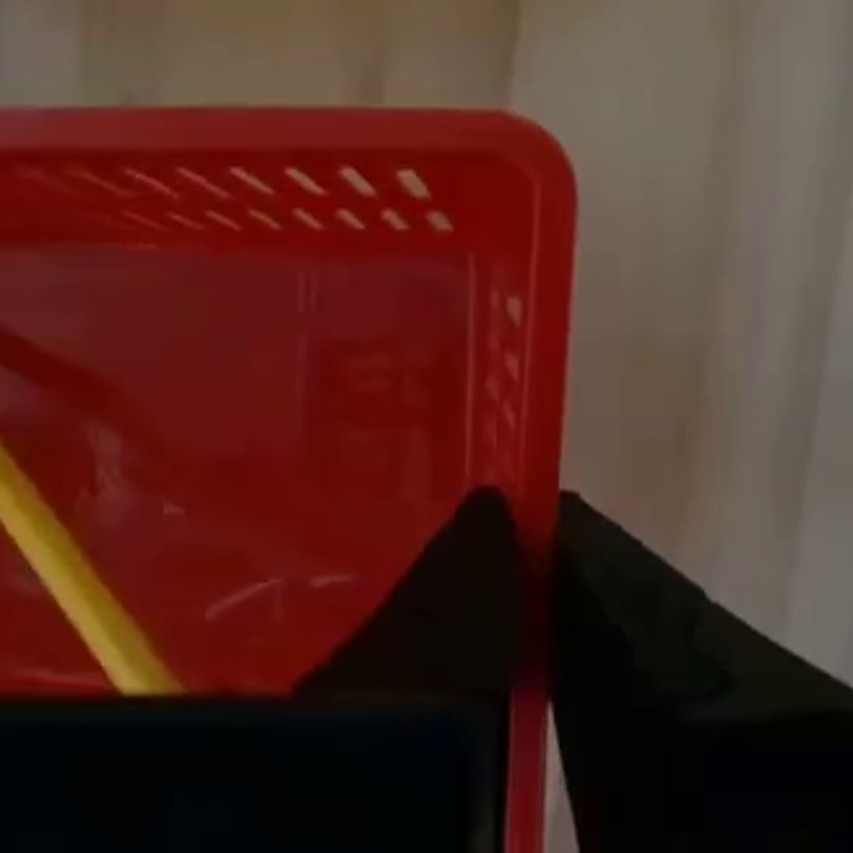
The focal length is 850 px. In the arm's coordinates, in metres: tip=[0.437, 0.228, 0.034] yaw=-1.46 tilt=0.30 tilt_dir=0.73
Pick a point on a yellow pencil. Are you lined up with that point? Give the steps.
Yellow pencil: pixel (14, 503)
Going straight down, the gripper lands at: (559, 478)
Gap right in the image ≈ -0.084 m
Gap up in the image ≈ -0.001 m
Image right, in the arm's axes = (cos(yaw), sin(yaw)) = (cos(-1.46), sin(-1.46)) = (0.111, -0.994)
Image up, in the arm's axes = (-sin(yaw), cos(yaw)) = (0.994, 0.111)
Move = gap right × image right + gap up × image up = -0.084 × (0.111, -0.994) + (-0.001) × (0.994, 0.111) = (-0.010, 0.083) m
Goal = tip + move = (0.437, 0.228) + (-0.010, 0.083) = (0.427, 0.311) m
Distance to move = √((-0.010)² + 0.083²) = 0.084 m
Lined up (within 0.02 m)? 0.084 ≥ 0.02, so no
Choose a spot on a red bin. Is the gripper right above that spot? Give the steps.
Red bin: pixel (144, 438)
Going straight down, the gripper lands at: (559, 478)
Gap right in the image ≈ -0.070 m
Gap up in the image ≈ 0.008 m
Image right, in the arm's axes = (cos(yaw), sin(yaw)) = (cos(-1.46), sin(-1.46)) = (0.111, -0.994)
Image up, in the arm's axes = (-sin(yaw), cos(yaw)) = (0.994, 0.111)
Move = gap right × image right + gap up × image up = -0.070 × (0.111, -0.994) + 0.008 × (0.994, 0.111) = (0.000, 0.070) m
Goal = tip + move = (0.437, 0.228) + (0.000, 0.070) = (0.437, 0.298) m
Distance to move = √(0.000² + 0.070²) = 0.070 m
Lined up (within 0.02 m)? 0.070 ≥ 0.02, so no
